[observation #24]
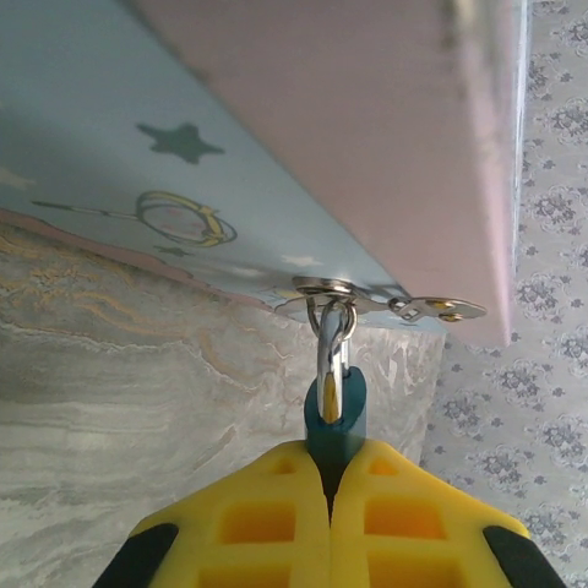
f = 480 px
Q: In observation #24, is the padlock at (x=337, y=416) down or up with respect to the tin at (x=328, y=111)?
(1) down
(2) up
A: (1)
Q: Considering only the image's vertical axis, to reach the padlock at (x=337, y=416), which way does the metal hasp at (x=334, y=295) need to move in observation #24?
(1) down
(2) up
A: (1)
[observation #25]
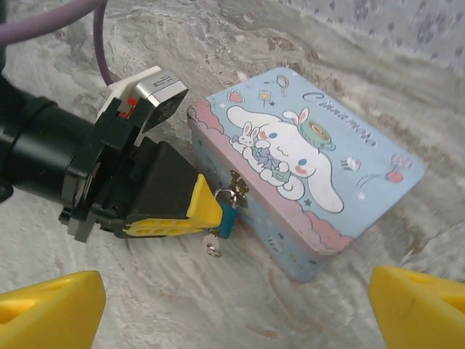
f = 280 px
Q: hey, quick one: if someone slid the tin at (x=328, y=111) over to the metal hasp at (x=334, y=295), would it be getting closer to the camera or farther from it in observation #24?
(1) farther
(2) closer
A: (1)
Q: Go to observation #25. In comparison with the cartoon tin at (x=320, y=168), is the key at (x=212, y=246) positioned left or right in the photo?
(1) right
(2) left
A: (2)
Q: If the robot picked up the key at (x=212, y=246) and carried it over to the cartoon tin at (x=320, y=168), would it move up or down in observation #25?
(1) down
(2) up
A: (2)
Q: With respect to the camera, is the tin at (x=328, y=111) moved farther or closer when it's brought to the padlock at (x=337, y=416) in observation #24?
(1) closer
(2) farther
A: (2)
